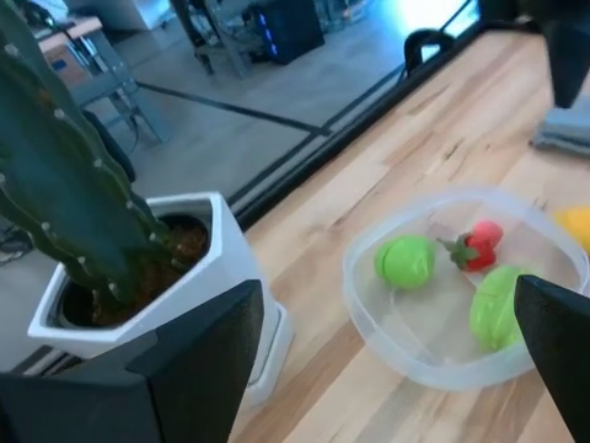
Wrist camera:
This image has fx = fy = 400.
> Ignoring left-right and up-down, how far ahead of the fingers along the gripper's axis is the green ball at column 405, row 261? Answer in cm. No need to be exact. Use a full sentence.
Along the tool axis, the green ball at column 405, row 261 sits beyond the tool tip by 21 cm.
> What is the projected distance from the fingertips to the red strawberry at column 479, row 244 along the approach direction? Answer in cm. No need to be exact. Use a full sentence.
Depth-wise, along the approach, the red strawberry at column 479, row 244 lies in front of the fingers by 23 cm.
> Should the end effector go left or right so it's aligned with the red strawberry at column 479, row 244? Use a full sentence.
The red strawberry at column 479, row 244 lies to the gripper's right.
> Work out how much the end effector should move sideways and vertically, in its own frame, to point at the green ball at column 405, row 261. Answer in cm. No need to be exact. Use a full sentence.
The sideways and vertical offset from the gripper's axis to the green ball at column 405, row 261 is 4 cm right and 9 cm down.
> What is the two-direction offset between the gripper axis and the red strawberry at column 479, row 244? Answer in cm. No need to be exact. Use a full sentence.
Aligning the claw with the red strawberry at column 479, row 244 in the tool frame takes 10 cm right and 8 cm down.
